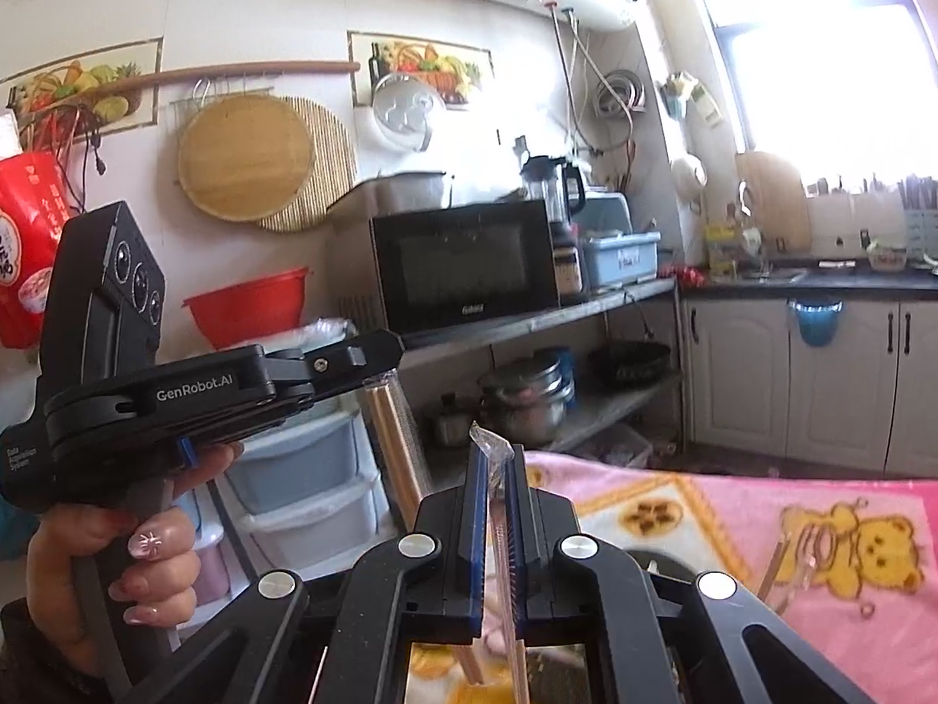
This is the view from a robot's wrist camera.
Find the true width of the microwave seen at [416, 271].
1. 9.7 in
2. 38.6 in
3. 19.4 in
1.

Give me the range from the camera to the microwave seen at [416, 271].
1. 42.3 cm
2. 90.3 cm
2.

